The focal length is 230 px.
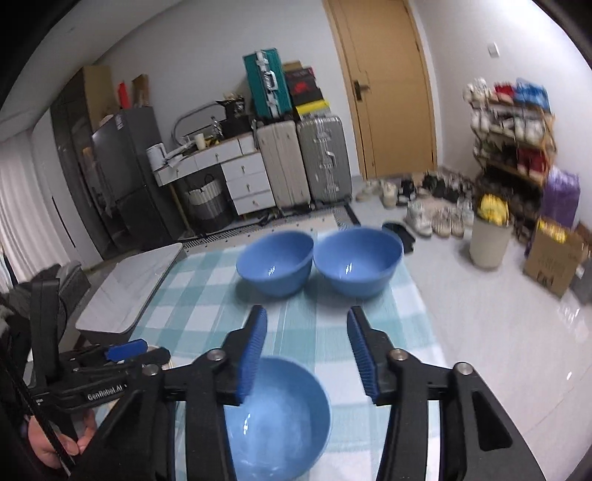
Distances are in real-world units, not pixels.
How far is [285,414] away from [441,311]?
0.840 meters

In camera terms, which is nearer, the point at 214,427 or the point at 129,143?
the point at 214,427

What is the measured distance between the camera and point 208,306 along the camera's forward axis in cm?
48.5

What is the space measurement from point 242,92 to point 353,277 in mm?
2083

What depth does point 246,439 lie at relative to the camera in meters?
0.215

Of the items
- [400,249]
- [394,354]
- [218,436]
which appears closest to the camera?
[218,436]

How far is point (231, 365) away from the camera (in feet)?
0.249

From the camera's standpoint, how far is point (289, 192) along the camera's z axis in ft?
5.883

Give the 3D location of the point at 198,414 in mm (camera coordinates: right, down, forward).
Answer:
(-32, 47, 50)

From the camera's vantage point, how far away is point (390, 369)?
0.236 ft

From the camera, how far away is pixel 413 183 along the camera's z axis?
5.722ft

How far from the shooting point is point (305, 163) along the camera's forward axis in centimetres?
166.3

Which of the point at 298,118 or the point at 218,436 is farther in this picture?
the point at 298,118

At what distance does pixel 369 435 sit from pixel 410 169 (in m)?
2.513

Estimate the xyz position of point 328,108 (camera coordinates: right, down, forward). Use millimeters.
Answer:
(175, -1164, 1507)

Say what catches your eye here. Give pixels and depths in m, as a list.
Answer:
- grey-white side table [130,289]: 0.794 m
- bin [490,236]: 0.814 m

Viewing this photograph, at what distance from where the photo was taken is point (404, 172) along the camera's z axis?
86.25 inches

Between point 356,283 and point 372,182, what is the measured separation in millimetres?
1691
